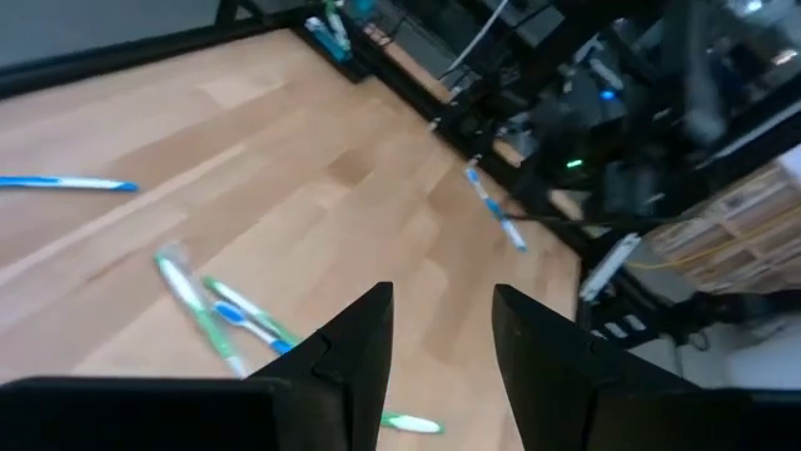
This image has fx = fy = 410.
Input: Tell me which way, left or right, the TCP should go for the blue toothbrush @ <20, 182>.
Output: left
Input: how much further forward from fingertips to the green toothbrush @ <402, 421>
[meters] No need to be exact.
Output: ~0.23m
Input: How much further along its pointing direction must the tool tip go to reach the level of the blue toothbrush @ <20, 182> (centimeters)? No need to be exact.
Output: ~24cm
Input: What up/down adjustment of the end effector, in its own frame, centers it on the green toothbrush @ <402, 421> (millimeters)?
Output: down 272mm
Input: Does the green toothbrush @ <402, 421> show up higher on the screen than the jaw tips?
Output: no
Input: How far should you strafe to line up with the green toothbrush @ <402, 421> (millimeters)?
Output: left 13mm
